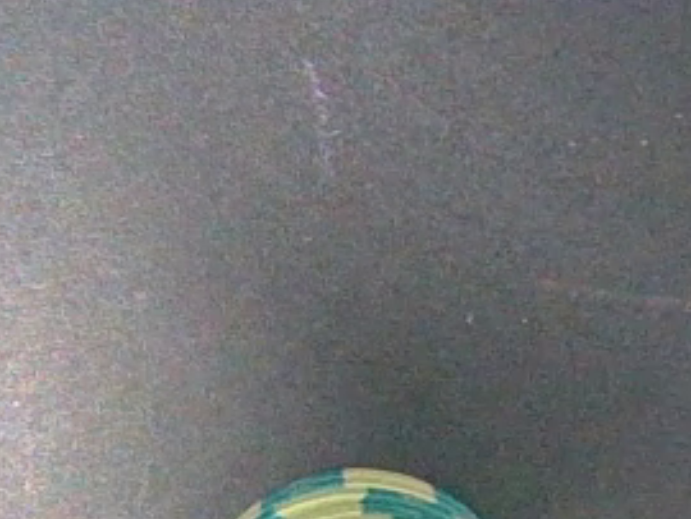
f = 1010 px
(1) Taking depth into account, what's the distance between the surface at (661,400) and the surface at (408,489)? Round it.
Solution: 0.03 m.
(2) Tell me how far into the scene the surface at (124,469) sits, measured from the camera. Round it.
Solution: 0.12 m.
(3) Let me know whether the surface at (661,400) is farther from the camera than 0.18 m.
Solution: No.
